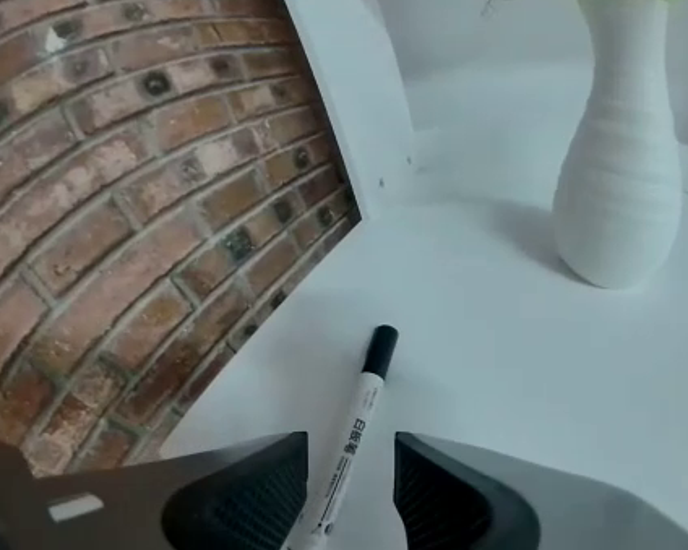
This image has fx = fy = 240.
Between the black-capped white marker near x=354, y=432 and pixel x=313, y=432, the distance is 1.3 in.
Between pixel x=383, y=244 and pixel x=289, y=370, the distance is 7.0 in.
Between pixel x=378, y=213 and pixel x=174, y=227, the distance is 10.8 in.
Between pixel x=257, y=451 and pixel x=221, y=344, the distance is 11.6 in.
The z-distance from the camera to the black-capped white marker near x=354, y=432 is 4.3 in.
